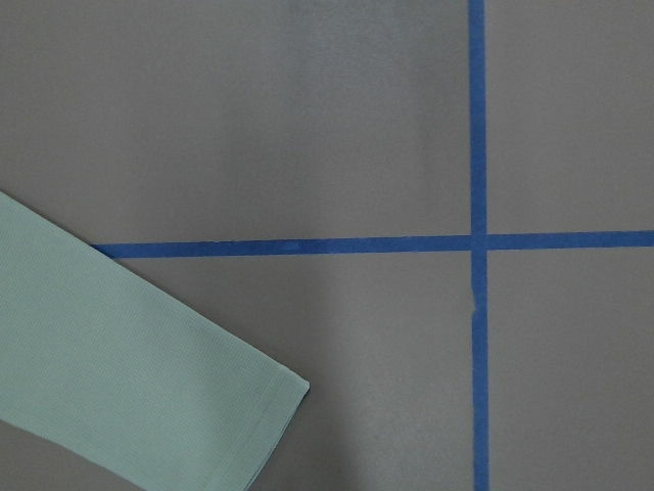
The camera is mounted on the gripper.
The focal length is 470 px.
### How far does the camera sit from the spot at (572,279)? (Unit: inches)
11.8 in

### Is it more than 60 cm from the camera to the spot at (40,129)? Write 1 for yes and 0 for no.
0

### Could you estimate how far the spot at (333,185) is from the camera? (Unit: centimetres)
30.7 cm

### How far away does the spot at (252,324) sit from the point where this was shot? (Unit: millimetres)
316 mm

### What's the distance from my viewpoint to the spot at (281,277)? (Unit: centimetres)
31.3 cm

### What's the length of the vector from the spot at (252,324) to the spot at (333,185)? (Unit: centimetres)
10.7 cm

